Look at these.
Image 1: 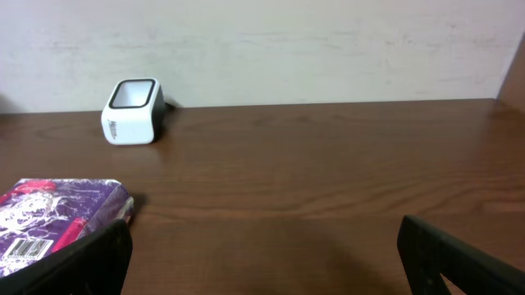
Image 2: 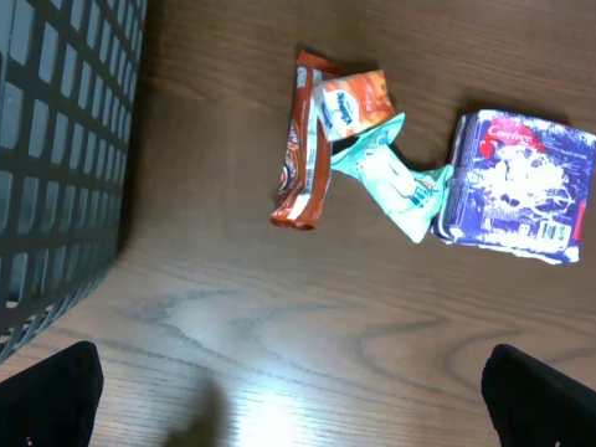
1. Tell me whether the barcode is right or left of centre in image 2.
right
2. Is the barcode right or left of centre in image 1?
left
